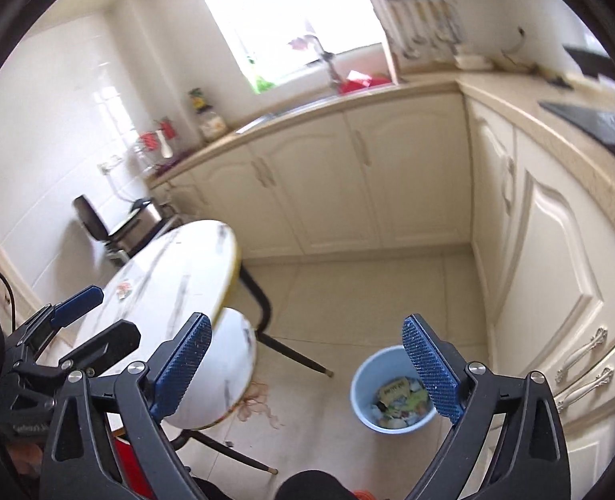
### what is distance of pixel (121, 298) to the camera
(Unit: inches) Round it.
17 inches or so.

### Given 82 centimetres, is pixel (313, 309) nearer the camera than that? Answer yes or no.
no

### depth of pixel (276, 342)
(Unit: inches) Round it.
It's 24 inches away.

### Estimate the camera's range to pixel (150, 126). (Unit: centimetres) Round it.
The camera is 124 centimetres from pixel (150, 126).

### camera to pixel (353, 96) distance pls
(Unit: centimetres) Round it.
Close to 69 centimetres.

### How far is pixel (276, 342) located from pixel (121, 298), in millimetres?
Close to 404 millimetres.

